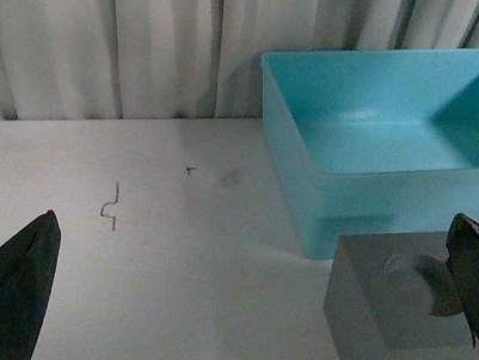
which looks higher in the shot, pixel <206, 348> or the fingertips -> The fingertips are higher in the shot.
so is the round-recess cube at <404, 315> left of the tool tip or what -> no
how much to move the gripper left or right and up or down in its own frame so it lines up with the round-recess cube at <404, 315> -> Move the gripper 4.5 inches right and 6.9 inches down.
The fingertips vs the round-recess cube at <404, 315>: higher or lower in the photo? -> The fingertips are higher in the photo.
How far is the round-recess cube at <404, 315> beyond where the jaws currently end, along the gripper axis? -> Estimated 4.3 inches.
